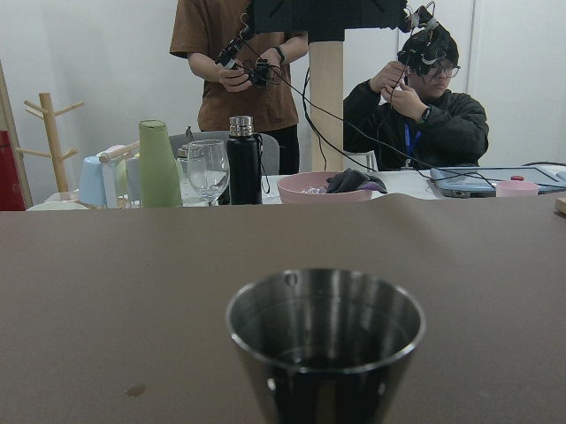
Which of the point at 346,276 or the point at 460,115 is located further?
the point at 460,115

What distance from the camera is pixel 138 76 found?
8.139 ft

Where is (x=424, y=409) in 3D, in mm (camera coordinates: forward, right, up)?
(248, 85, -118)

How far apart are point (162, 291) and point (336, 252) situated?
197 millimetres

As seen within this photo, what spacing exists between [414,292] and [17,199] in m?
0.778

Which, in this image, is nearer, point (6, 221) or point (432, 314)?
point (432, 314)

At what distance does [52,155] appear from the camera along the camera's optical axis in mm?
1044

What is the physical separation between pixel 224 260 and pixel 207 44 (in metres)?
1.320

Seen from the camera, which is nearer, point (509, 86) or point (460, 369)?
point (460, 369)

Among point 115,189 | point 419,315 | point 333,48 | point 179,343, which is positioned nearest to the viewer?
point 419,315

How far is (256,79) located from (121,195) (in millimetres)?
813

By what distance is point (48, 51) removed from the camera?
2409 millimetres

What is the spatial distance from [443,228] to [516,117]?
2446 mm

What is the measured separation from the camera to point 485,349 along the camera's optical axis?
0.300 metres

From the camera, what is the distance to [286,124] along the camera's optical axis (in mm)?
1633

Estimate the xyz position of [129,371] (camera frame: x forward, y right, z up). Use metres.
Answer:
(0.291, -0.109, -0.111)

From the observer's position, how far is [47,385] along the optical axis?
28.0cm

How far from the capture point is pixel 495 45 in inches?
96.00

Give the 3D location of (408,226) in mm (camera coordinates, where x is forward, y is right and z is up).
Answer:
(548, 166, -16)

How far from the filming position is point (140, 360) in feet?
0.992

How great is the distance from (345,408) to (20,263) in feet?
1.490

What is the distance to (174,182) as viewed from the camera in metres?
0.734

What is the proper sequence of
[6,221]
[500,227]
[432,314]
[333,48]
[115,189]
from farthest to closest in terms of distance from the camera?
[333,48]
[115,189]
[6,221]
[500,227]
[432,314]
